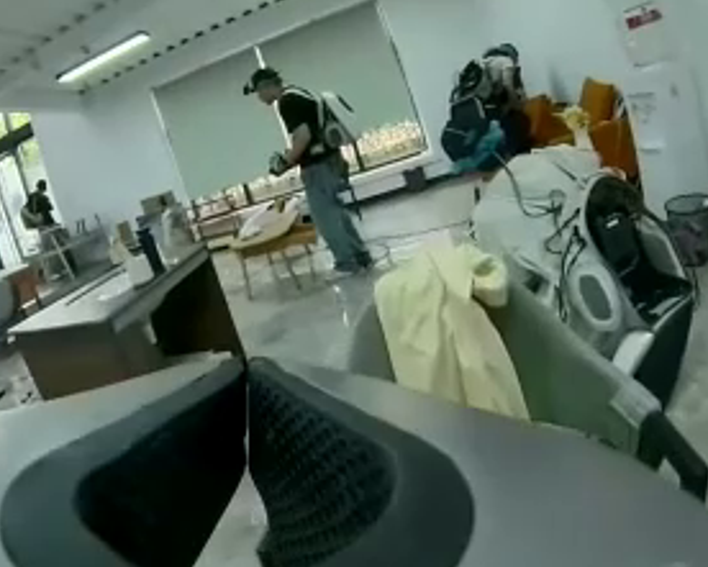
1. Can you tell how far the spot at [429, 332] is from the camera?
24.2 in.
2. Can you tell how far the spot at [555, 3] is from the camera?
95.6 in.
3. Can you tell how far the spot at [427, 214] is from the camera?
144.4 in.
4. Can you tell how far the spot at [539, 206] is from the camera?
43.7 in.
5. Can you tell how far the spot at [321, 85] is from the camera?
168.1 in.
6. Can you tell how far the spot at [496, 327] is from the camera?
24.6 in.
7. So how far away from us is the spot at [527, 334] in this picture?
23.6 in.
